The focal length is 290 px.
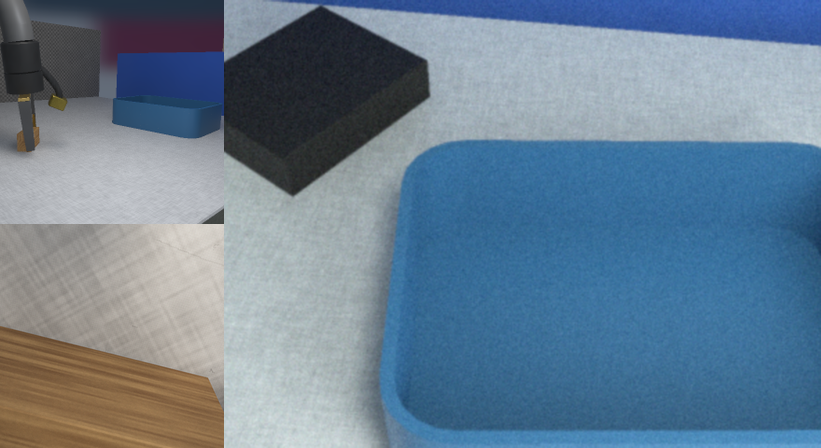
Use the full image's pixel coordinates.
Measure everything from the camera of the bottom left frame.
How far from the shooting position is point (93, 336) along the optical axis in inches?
3.62

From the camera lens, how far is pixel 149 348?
0.302 ft

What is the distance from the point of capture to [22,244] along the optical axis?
3.25 inches

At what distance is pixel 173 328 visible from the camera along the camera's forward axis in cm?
8.9

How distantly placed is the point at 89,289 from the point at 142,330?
21 mm

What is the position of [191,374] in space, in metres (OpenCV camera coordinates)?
(0.025, 0.012, 0.094)

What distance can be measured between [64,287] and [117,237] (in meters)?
0.02

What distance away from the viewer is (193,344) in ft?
0.30

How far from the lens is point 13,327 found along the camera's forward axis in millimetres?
93

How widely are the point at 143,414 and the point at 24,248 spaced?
5.6 cm

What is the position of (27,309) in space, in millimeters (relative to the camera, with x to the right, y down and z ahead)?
(-26, -8, 90)

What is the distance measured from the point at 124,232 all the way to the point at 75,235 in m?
0.01

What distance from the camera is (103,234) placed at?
80 millimetres

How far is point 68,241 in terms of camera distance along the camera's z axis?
0.08m
